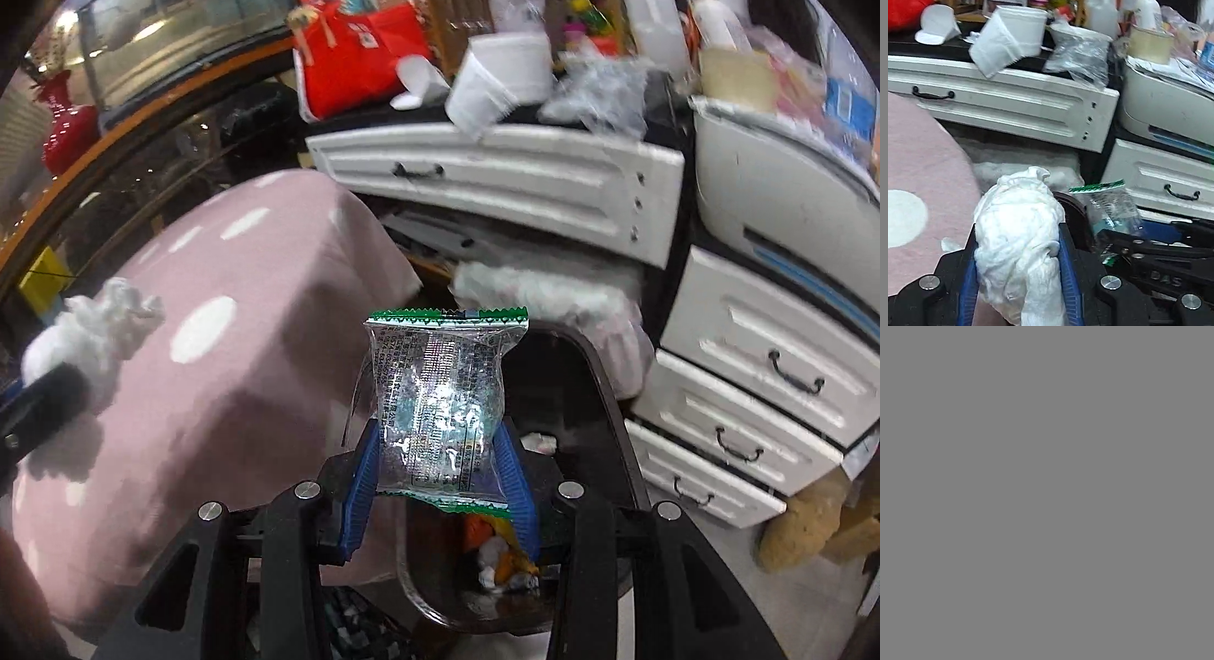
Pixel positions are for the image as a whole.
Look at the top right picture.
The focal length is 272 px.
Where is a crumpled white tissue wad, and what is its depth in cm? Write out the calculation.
Position in the image: (1020, 233)
Endpoints: (975, 253), (1058, 250)
Size in the image = √((1058 − 975)² + (253 − 250)²) = 83 px
True size ≈ 3.3 cm
Depth = focal length × true size / size in the image = 272 × 3.3 / 83 = 10.8 cm
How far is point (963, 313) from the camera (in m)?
0.070
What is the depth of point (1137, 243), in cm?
18.2
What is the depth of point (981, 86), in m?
0.554
